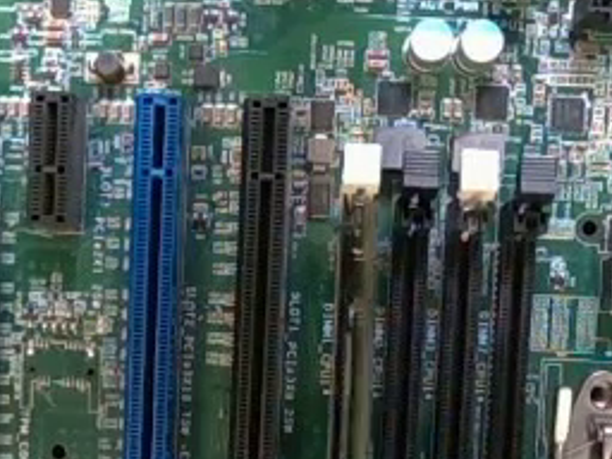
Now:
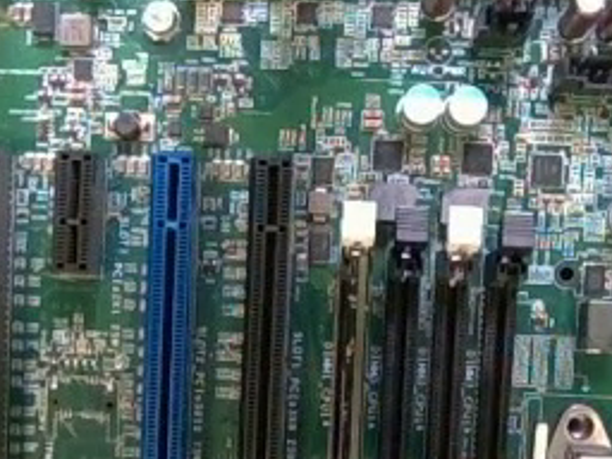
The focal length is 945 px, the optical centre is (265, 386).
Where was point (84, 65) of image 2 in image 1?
[62, 1]
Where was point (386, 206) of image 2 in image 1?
[392, 152]
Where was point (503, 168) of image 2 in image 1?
[519, 112]
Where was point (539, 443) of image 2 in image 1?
[559, 413]
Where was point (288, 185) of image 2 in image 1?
[285, 129]
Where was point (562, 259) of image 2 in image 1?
[585, 212]
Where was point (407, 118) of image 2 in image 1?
[415, 56]
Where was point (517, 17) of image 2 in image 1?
out of view
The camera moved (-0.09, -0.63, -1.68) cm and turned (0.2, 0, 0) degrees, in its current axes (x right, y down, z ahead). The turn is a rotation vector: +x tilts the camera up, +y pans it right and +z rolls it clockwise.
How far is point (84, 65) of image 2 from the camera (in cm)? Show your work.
Match in image 1: (62, 1)
Lens distortion: small
Without the rotation = (62, 1) rotated by (-0.2, 0, 0) degrees = (62, 5)
Disparity in y = 5 - 65 = -60 px
Pixels from centre = 5 - 386 = -381 px
Depth = (focal length * move down - pixels from centre * move ahead) / disparity = (945 * (-0.63) - (-381) * (-1.68)) / (-60) = (-595.35 - 640.08) / (-60) = -1235.43 / (-60) = 20.6 cm
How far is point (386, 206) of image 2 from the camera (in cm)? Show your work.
Match in image 1: (392, 152)
Lens distortion: small
Without the rotation = (392, 152) rotated by (-0.2, 0, 0) degrees = (392, 155)
Disparity in y = 155 - 206 = -51 px
Pixels from centre = 155 - 386 = -231 px
Depth = (focal length * move down - pixels from centre * move ahead) / disparity = (945 * (-0.63) - (-231) * (-1.68)) / (-51) = (-595.35 - 388.08) / (-51) = -983.43 / (-51) = 19.3 cm
